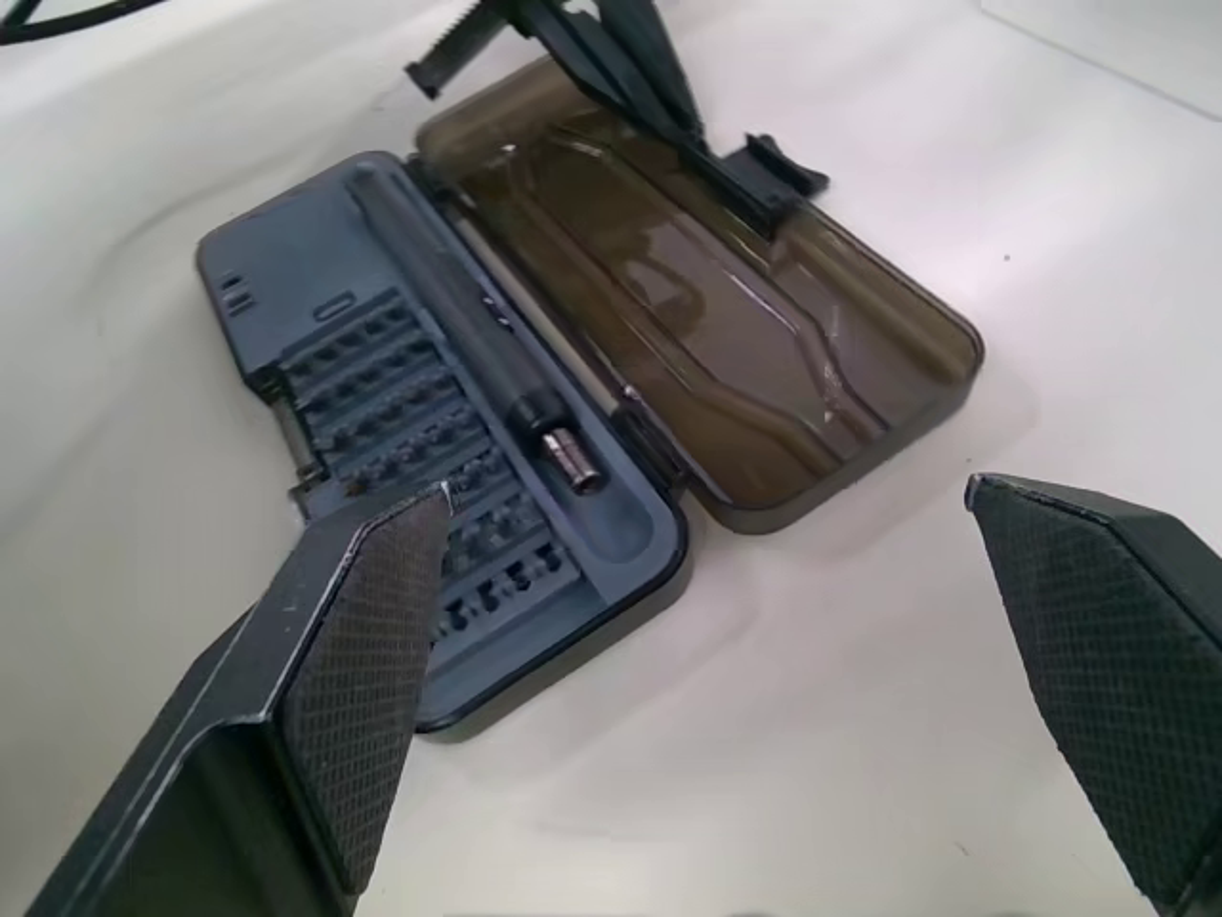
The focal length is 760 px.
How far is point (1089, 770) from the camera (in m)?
0.077
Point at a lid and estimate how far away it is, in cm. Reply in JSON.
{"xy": [270, 831], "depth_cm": 6.0}
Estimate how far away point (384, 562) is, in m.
0.079
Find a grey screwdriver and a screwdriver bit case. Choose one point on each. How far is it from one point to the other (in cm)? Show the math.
Grey screwdriver: pixel (527, 402), depth ≈ 19.1 cm
Screwdriver bit case: pixel (770, 367), depth ≈ 19.9 cm
Gap in the image plane ≈ 6.4 cm
Depth gap = 19.9 - 19.1 = 0.8 cm
Distance = √(gap in the image plane² + depth gap²) = √(6.4² + 0.8²) = 6.4 cm
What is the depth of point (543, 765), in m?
0.161
